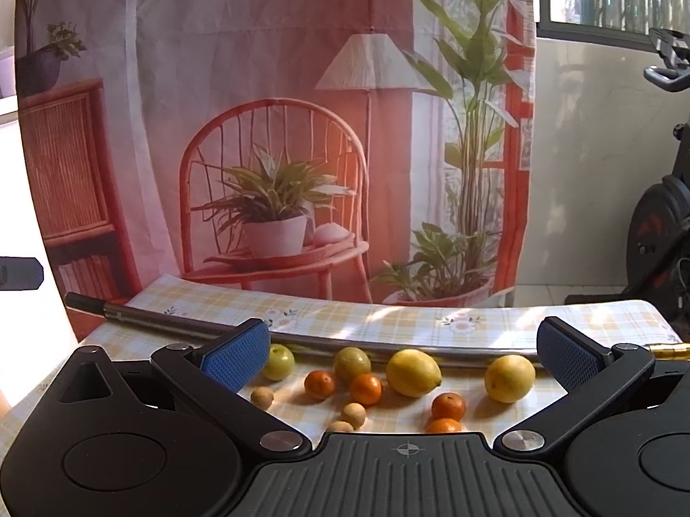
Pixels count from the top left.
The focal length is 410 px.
Suppose this picture is shown in an ordinary, unmirrored preview. Does the green-yellow round fruit @ (279, 364) appear on the right or left side of the yellow-green fruit @ (411, 372)?
Left.
As a shutter curtain closes across the frame starting from the left, which is hidden last, the green-yellow round fruit @ (279, 364) or the yellow-green fruit @ (411, 372)?
The yellow-green fruit.
